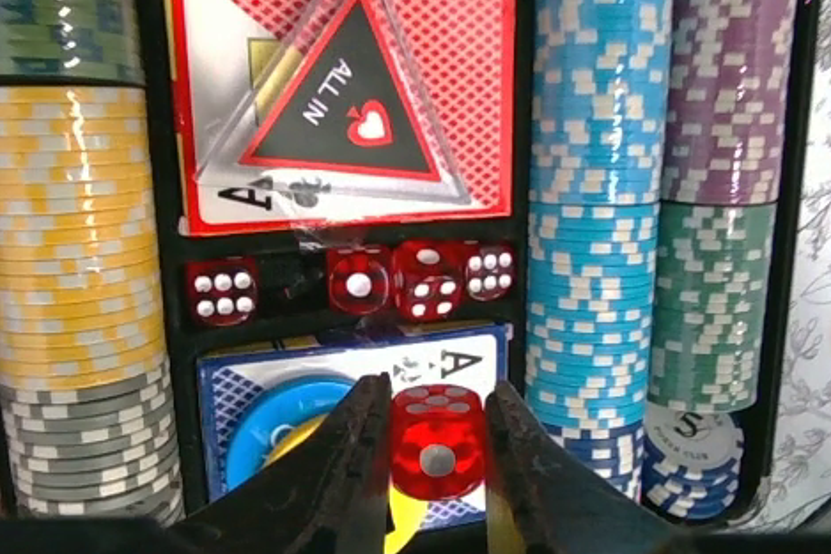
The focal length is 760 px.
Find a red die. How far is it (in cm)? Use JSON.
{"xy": [220, 278], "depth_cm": 20.0}
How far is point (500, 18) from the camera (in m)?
0.208
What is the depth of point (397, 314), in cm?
22.5
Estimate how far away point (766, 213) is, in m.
0.233
